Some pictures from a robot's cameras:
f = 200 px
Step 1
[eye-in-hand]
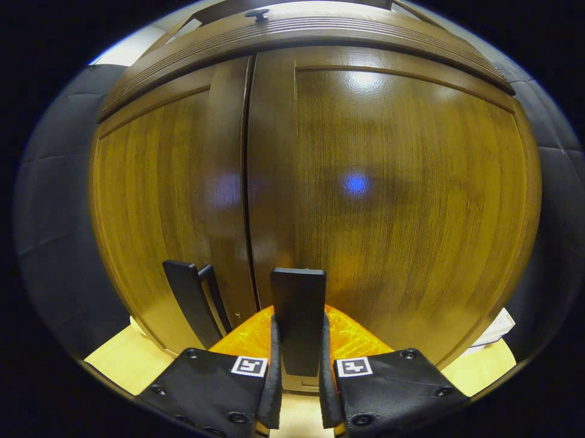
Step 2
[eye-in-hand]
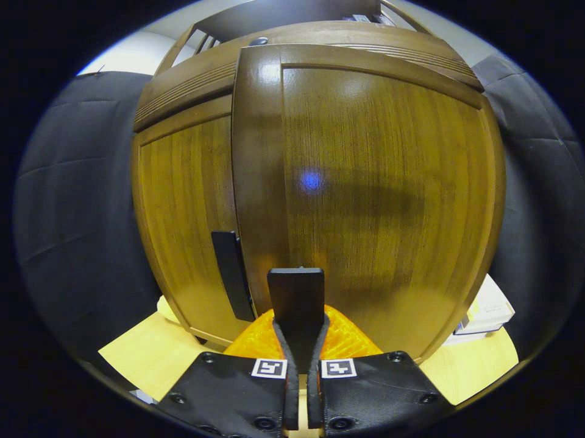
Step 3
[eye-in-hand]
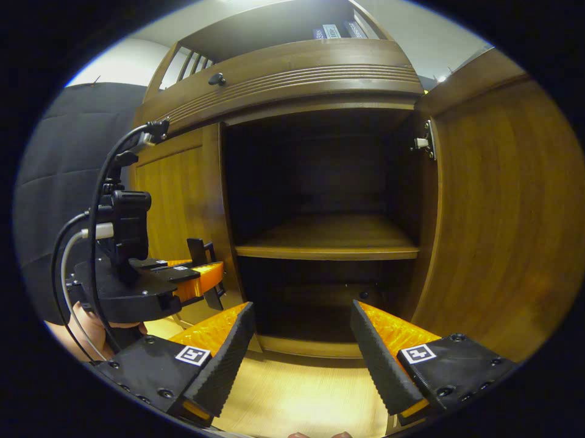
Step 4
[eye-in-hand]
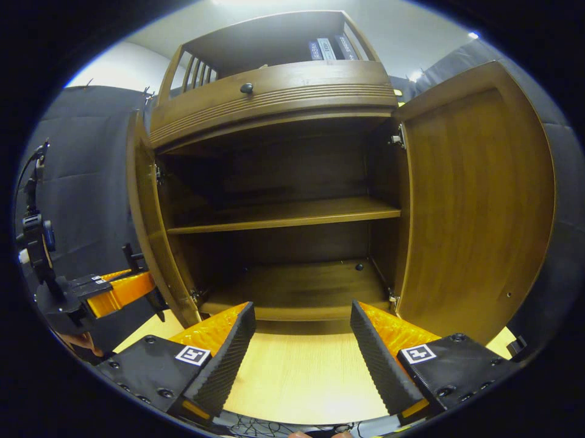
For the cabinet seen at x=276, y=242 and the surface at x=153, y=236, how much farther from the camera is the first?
0.169 m.

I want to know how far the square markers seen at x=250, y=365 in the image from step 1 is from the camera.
0.057 m.

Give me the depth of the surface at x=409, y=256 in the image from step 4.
0.138 m.

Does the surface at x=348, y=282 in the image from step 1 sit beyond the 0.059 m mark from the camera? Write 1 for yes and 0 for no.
1

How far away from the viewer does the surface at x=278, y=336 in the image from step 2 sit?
0.090 m.

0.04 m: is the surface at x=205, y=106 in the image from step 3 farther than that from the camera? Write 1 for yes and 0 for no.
1

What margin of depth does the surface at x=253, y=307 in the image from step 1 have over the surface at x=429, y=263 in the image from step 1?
0.028 m.

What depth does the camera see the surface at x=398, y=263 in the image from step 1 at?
0.118 m.

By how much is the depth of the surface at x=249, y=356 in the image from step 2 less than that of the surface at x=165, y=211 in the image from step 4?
0.113 m.

